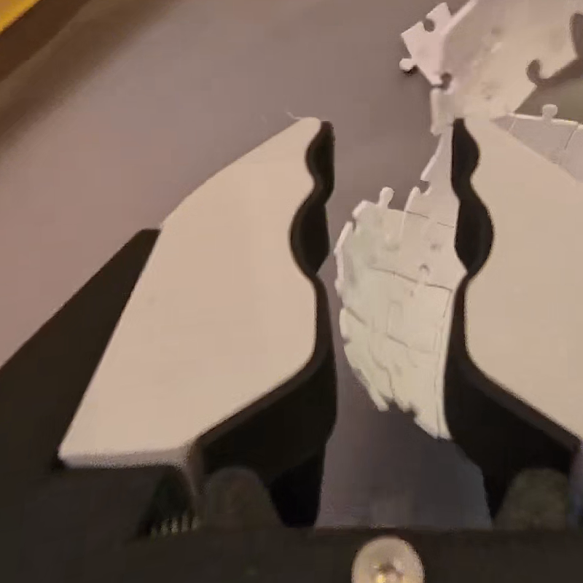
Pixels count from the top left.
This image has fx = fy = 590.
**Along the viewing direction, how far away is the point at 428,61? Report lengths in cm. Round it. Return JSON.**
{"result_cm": 23}

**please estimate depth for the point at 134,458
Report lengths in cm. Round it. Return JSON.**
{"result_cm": 7}

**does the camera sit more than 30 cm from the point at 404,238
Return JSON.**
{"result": false}

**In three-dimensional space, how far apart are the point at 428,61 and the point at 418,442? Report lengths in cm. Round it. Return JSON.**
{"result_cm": 15}

